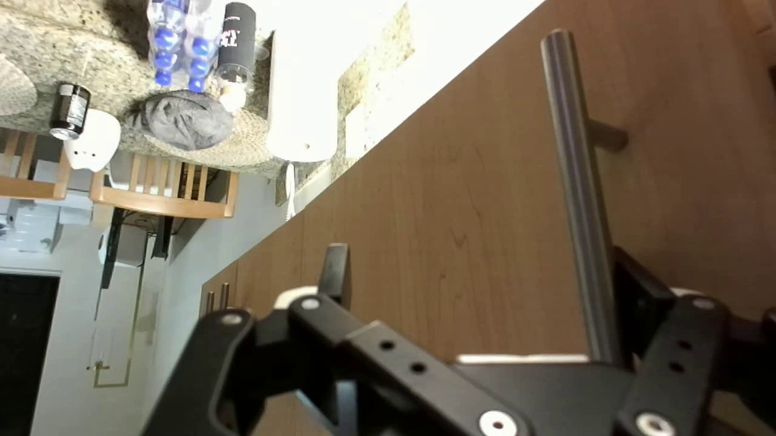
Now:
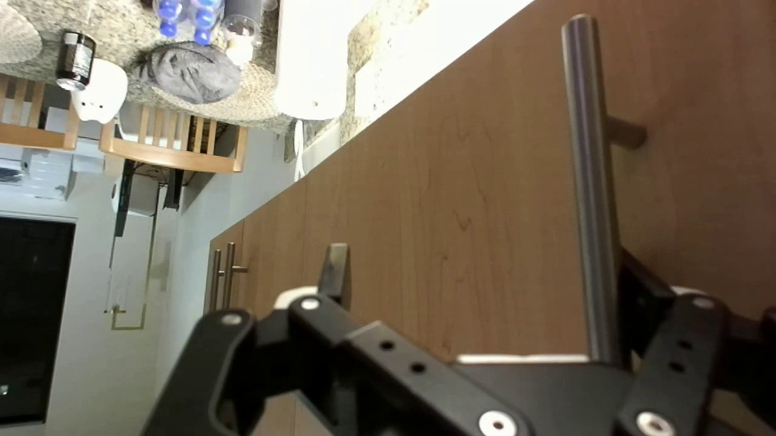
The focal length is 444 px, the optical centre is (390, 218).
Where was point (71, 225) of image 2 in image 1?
[55, 279]
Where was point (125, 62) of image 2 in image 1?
[118, 112]
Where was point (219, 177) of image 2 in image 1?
[210, 224]
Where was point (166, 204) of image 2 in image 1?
[154, 254]
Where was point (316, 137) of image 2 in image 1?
[308, 179]
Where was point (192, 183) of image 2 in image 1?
[181, 232]
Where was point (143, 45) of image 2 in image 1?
[138, 95]
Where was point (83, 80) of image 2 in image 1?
[77, 129]
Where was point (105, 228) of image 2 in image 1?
[91, 280]
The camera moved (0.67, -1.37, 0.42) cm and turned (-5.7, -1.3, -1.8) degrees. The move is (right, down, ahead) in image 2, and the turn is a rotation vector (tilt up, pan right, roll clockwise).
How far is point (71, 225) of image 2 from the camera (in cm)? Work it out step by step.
Match in image 1: (55, 279)
Lens distortion: small
Corrected for the turn = (55, 279) rotated by (5.7, 1.3, 1.8) degrees = (72, 224)
Parallax in x = 72 - 71 = 1 px, too small to triangulate
Estimated depth: about 368.9 cm
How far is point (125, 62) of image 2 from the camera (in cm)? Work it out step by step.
Match in image 1: (118, 112)
Lens distortion: small
Corrected for the turn = (118, 112) rotated by (5.7, 1.3, 1.8) degrees = (128, 57)
Parallax in y = 57 - 62 = -5 px, too small to triangulate
Estimated depth: about 112.3 cm
